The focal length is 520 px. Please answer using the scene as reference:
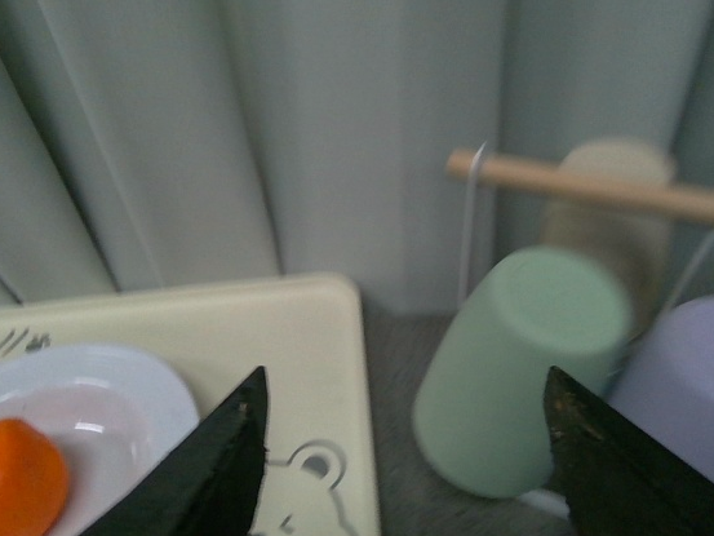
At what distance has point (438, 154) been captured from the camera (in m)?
0.324

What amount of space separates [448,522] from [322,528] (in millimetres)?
70

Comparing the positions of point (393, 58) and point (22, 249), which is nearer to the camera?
point (393, 58)

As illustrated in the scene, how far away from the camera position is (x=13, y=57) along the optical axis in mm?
315

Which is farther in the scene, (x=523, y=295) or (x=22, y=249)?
(x=22, y=249)

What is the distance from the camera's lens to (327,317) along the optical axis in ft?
1.338

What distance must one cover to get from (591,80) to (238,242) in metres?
0.263

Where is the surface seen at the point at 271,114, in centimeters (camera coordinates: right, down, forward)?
(-5.5, -9.9, 32.8)

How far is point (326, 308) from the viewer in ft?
1.361

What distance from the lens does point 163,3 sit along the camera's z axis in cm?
27.1

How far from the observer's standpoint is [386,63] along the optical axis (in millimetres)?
288

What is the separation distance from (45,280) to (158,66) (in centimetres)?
23.0

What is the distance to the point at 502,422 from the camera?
0.206 metres

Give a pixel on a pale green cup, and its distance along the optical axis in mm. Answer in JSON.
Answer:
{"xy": [514, 367], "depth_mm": 188}

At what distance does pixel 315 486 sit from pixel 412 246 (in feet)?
0.576

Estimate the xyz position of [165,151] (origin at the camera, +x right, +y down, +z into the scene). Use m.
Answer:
(-0.123, -0.075, 0.328)

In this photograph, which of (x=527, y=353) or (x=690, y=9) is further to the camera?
(x=690, y=9)

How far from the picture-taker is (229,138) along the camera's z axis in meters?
0.330
